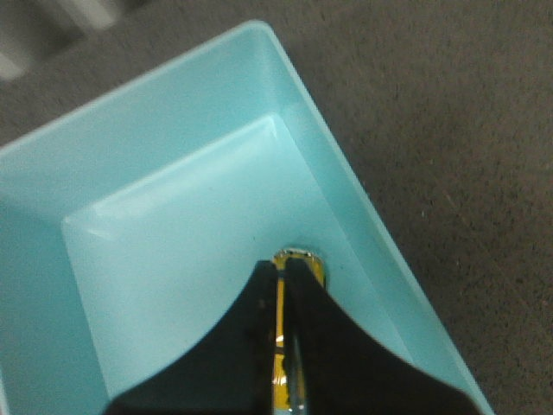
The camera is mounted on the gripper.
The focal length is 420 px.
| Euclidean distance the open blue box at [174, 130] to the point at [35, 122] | 15.8 cm |
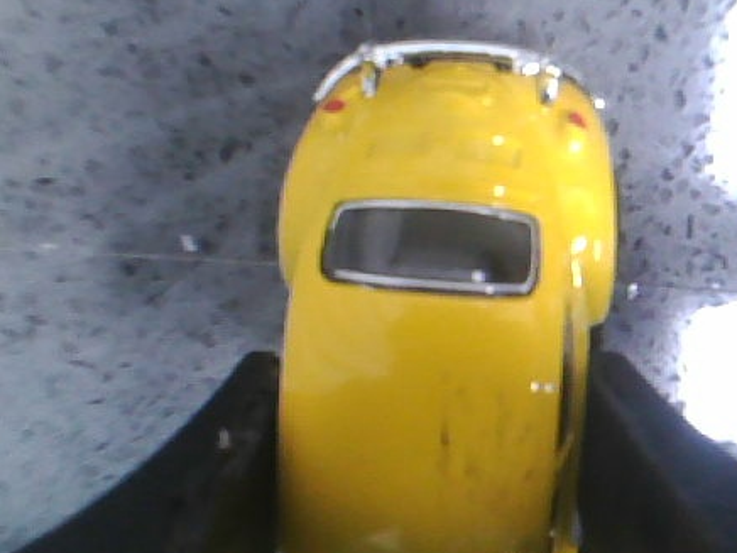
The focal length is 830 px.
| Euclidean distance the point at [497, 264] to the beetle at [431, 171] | 1.4 cm |
